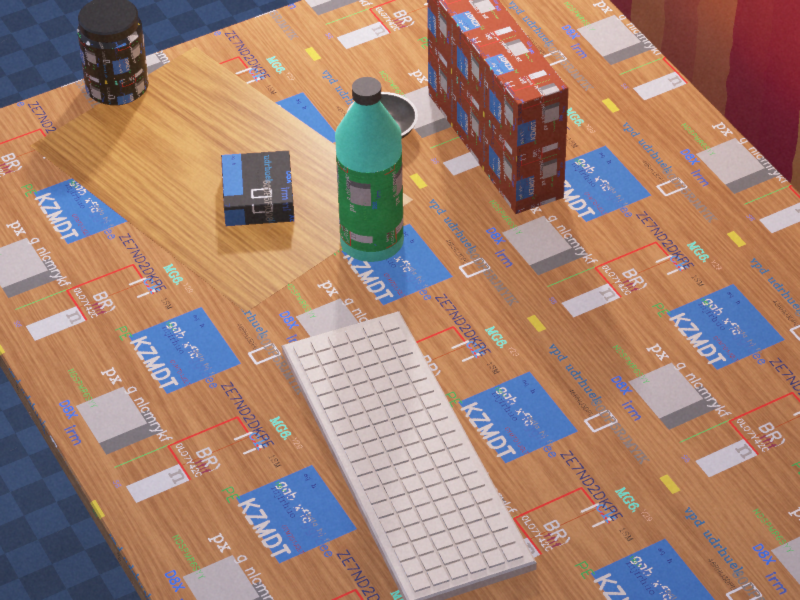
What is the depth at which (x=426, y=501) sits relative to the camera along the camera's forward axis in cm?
237.7

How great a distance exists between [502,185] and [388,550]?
1.696ft

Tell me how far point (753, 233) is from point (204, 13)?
165.0 centimetres

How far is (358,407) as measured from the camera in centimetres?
246.3

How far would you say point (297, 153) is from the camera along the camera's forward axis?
2.753m

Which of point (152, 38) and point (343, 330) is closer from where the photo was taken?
point (343, 330)

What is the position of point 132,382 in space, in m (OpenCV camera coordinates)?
(-0.274, 0.084, 2.515)

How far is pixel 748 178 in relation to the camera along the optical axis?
2.712 metres

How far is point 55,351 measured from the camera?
2547 millimetres

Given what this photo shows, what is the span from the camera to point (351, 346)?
2526mm

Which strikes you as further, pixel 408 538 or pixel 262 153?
pixel 262 153

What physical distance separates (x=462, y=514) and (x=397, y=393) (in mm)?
171

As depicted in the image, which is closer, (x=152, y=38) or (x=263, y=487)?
(x=263, y=487)

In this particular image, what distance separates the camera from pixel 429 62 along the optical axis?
2.779 m

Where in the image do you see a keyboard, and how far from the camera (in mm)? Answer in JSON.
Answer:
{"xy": [407, 460], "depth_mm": 2415}

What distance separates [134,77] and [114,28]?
0.238ft

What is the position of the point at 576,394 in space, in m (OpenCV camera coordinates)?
(0.179, 0.096, 2.493)

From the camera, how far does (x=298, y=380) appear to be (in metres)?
2.498
